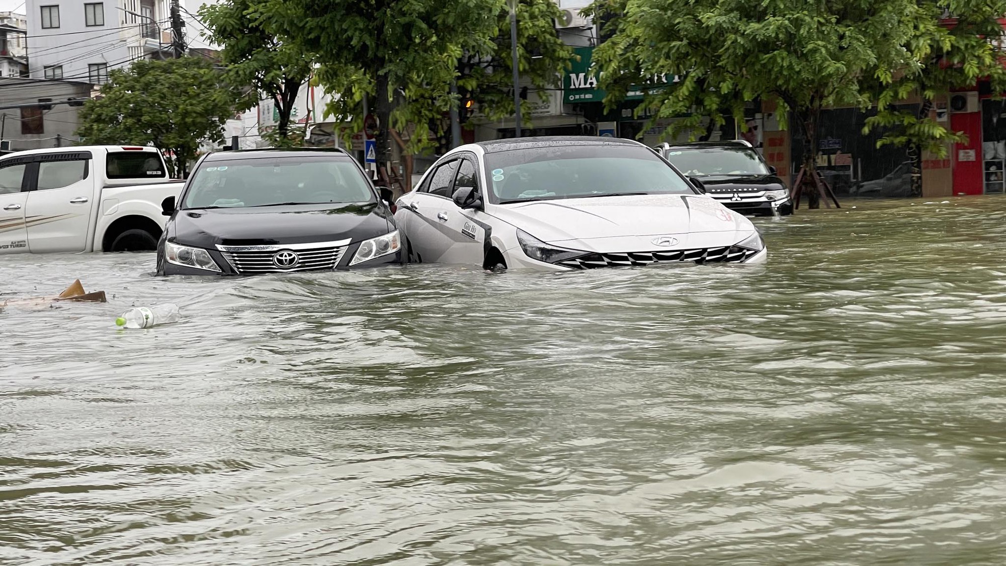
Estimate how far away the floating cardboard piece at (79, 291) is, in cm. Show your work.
Edge pixels: (52, 299), (106, 301)
Actual size ≈ 37.3 cm
Size in pixels = √((106 - 52)² + (301 - 299)²) = 54 px
Focal length ≈ 1360 px
Depth = focal length × actual size / size in pixels = 1360 × 37.3 / 54 = 939.4 cm
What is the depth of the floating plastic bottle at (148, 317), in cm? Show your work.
Edge pixels: (115, 321), (179, 313)
Actual size ≈ 36.3 cm
Size in pixels = √((179 - 115)² + (321 - 313)²) = 64 px
Depth = focal length × actual size / size in pixels = 1360 × 36.3 / 64 = 771.4 cm
